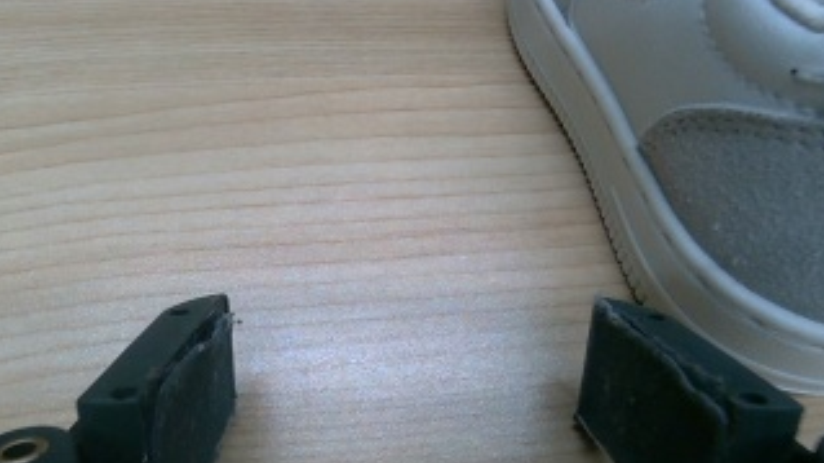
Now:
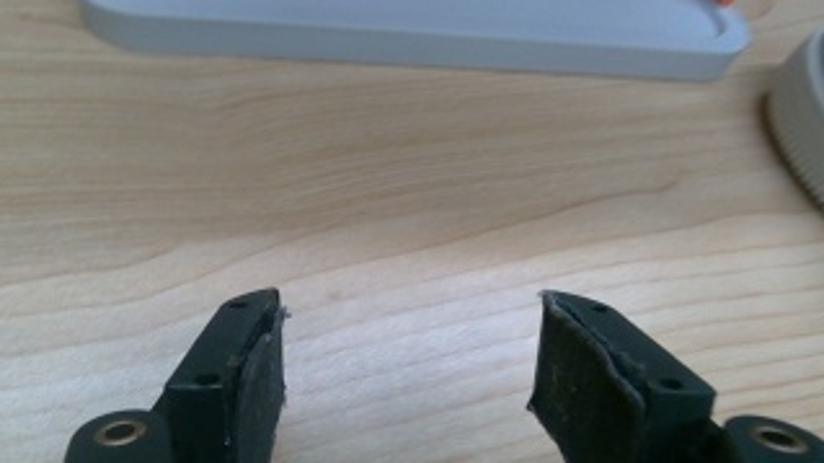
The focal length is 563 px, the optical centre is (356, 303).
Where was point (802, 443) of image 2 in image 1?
on the gripper
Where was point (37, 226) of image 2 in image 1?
[459, 47]
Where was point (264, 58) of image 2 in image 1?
out of view
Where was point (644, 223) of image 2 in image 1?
out of view
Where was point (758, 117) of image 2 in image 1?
out of view
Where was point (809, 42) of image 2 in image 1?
out of view
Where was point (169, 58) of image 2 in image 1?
out of view
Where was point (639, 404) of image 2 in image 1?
on the gripper
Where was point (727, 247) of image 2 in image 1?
out of view
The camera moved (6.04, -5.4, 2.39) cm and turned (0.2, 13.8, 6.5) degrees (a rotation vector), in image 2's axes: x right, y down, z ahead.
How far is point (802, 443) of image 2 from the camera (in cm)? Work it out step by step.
Same point in image 1: it moves with the camera, so can't triangulate
Estimated depth ≈ 6.4 cm
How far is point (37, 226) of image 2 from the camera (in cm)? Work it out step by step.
Same point in image 1: (459, 47)
Lens distortion: small
With the camera's turn undone = (459, 47) rotated by (-0.2, -13.8, -6.5) degrees = (293, 49)
Parallax in x = 293 - 37 = 256 px
Pixels from centre = 293 - 356 = -63 px
Depth = (focal length * move right - pixels from centre * move ahead) / parallax = (563 * 6.04 - (-63) * 2.39) / 256 = (3400.52 - (-150.57)) / 256 = 3551.09 / 256 = 13.9 cm
